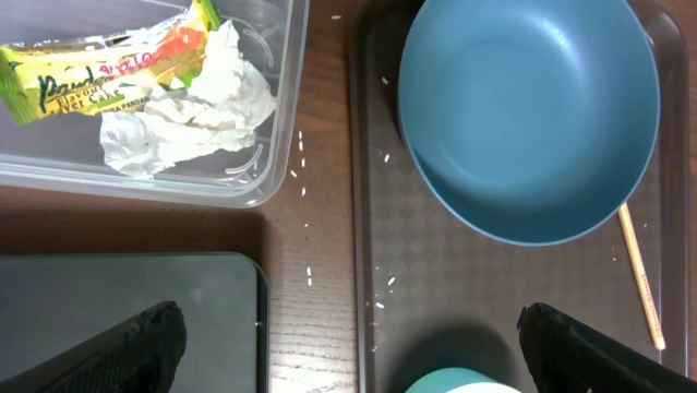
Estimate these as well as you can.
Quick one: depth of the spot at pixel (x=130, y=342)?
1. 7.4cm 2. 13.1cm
1
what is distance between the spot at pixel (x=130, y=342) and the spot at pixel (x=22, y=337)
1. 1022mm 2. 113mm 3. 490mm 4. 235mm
4
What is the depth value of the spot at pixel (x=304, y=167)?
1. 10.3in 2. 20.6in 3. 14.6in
1
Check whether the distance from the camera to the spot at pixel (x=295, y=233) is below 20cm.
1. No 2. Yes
1
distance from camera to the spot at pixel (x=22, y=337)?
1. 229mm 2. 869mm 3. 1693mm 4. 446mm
1
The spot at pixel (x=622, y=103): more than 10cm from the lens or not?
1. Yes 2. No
1
